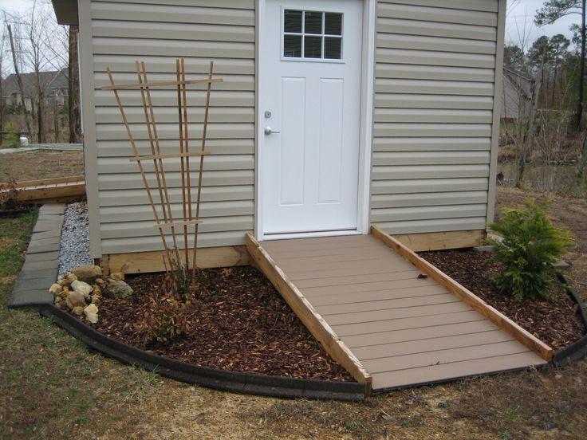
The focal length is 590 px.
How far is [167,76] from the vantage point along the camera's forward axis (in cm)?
480

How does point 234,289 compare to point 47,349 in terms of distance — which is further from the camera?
point 234,289

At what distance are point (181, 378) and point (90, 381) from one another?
0.52 meters

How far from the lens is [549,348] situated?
365 cm

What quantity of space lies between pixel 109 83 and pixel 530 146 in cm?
1155

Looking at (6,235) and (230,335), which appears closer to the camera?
(230,335)

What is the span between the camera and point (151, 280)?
4965mm

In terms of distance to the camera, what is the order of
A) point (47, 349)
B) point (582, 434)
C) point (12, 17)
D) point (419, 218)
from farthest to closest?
1. point (12, 17)
2. point (419, 218)
3. point (47, 349)
4. point (582, 434)

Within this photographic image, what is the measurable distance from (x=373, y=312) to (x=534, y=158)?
36.9 ft

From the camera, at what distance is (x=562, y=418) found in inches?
121

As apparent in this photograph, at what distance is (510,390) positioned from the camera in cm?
333

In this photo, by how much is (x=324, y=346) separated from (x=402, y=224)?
7.60 ft

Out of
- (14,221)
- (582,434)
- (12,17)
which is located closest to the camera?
(582,434)

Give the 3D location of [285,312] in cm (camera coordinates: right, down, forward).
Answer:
(-6, 68, 432)

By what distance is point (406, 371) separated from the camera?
3.45 m

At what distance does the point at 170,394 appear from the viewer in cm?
326

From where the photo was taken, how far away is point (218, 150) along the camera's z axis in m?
5.02

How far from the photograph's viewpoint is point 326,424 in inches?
117

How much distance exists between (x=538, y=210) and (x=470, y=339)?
4.57 ft

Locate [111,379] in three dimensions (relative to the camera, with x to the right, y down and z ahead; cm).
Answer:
(-105, 92, 338)

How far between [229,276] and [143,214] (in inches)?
35.6

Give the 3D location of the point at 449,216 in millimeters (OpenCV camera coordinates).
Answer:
(1571, -36, 5910)

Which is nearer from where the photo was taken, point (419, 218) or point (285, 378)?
point (285, 378)
